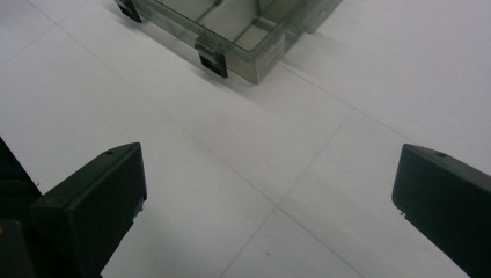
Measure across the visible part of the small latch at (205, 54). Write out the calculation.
Real size ~ 2.8 cm
Edges: (195, 47), (226, 67)
Size in the image = sqrt((226 - 195)**2 + (67 - 47)**2) = 37 px
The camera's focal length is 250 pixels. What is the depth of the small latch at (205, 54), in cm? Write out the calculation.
Depth = focal length * real size / size in the image = 250 * 2.8 / 37 = 18.9 cm
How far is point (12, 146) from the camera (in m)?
0.216
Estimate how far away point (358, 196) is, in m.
0.163
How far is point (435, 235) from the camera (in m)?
0.074
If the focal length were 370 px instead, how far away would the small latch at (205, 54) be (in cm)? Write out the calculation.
Depth = focal length * real size / size in the image = 370 * 2.8 / 37 = 28.0 cm
